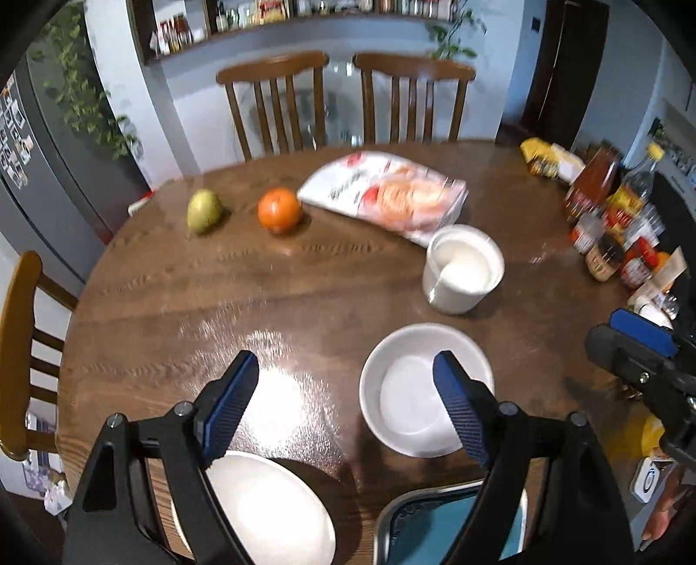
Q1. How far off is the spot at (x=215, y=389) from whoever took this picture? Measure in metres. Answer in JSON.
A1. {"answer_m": 0.083}

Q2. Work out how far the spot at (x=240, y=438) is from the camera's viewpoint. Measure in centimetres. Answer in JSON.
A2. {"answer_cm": 21.8}

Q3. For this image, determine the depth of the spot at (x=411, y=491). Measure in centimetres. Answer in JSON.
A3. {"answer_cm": 18.9}

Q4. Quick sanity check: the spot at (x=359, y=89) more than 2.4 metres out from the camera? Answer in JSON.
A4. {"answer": false}

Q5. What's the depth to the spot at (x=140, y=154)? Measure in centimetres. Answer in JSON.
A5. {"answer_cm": 88.5}

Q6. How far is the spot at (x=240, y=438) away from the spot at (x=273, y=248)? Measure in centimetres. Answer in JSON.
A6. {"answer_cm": 24.1}

